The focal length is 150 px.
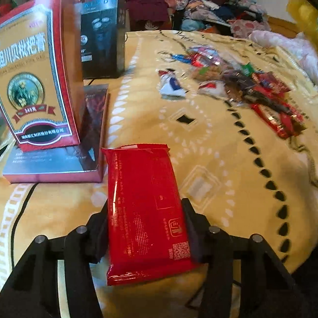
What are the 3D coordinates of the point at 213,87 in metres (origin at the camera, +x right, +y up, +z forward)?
(0.104, 0.135, 0.247)

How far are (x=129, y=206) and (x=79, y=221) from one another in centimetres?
5.2

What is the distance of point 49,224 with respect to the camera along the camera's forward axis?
9.6 centimetres

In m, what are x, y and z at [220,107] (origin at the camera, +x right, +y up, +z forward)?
(0.102, 0.084, 0.223)

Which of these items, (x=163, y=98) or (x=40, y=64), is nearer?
(x=40, y=64)

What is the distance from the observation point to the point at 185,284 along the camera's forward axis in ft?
0.27

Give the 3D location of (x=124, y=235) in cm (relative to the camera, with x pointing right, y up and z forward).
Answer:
(-2.0, -4.7, 8.1)

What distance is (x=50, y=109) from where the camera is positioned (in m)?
0.10

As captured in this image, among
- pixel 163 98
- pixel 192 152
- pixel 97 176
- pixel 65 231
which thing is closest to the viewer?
pixel 65 231

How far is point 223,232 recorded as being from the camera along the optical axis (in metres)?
0.07

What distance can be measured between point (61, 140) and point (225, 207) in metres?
0.17

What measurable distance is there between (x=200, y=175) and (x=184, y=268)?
8.6 cm

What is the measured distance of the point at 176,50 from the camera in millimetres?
454

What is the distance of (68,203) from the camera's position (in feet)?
0.37

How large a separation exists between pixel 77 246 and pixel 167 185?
7.2 centimetres

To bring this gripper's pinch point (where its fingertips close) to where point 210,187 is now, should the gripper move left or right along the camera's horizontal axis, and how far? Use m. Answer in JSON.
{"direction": "right", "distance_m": 0.055}

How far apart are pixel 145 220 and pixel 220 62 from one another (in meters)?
0.38

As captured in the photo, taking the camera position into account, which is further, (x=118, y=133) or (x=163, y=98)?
(x=163, y=98)

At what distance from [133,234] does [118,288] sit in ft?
0.17

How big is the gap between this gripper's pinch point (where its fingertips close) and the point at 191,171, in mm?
49

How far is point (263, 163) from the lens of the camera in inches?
6.08

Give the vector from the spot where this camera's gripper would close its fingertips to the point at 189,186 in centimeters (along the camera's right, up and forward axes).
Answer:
(3.5, 1.3, 0.2)

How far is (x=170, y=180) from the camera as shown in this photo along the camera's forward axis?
0.11 m

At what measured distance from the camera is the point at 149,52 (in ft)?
1.33

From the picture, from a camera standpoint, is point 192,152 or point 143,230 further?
point 192,152

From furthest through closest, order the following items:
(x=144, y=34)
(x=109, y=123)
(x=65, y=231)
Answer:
(x=144, y=34), (x=109, y=123), (x=65, y=231)

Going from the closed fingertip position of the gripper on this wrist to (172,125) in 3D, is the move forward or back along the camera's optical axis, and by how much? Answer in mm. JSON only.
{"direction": "forward", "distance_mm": 53}
